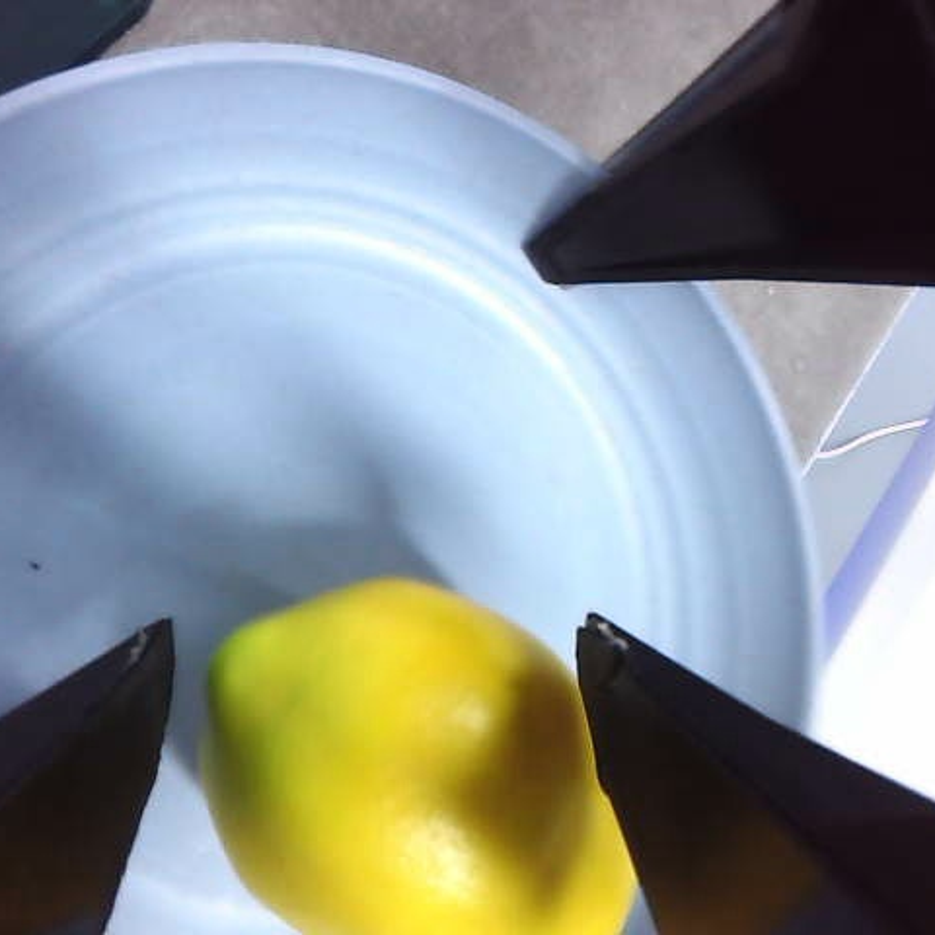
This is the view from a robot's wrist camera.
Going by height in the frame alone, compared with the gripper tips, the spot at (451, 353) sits higher.
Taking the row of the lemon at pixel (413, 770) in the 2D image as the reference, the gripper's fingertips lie above it.
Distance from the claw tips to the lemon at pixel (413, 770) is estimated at 19 mm.
